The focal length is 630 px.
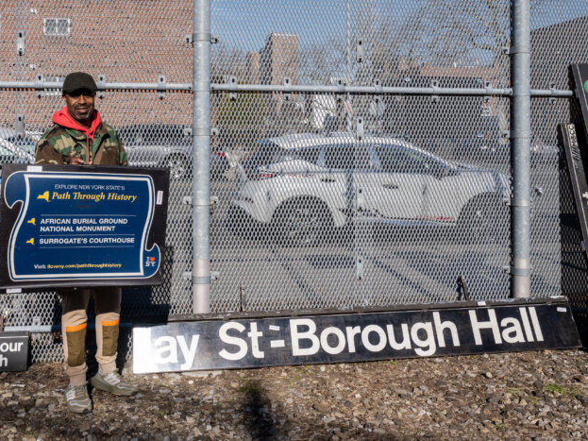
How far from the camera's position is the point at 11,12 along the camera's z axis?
14.8ft

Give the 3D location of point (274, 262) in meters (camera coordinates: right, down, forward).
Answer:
(-0.17, 0.35, 5.19)

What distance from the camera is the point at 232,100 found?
4.85 m

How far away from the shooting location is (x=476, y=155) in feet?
17.8

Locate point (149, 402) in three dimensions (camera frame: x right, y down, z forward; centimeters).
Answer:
(-98, 123, 420)

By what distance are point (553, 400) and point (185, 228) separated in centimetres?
299

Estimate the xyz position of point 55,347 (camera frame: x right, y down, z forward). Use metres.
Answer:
(-1.86, 0.98, 4.83)

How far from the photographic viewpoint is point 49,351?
4814mm

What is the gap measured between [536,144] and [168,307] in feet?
11.5

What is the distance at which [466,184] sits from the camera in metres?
5.42

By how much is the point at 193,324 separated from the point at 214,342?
0.70 ft

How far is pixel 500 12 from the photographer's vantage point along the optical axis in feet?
17.6

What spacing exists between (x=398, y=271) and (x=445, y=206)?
68 centimetres

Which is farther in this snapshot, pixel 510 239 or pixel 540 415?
pixel 510 239

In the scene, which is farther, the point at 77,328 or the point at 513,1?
the point at 513,1

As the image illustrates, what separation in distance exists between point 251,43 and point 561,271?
3.46 metres

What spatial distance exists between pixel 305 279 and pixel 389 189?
1.03m

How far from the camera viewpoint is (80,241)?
416cm

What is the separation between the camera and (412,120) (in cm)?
519

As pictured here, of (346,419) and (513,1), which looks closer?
(346,419)

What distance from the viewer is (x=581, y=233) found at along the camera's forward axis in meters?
5.38
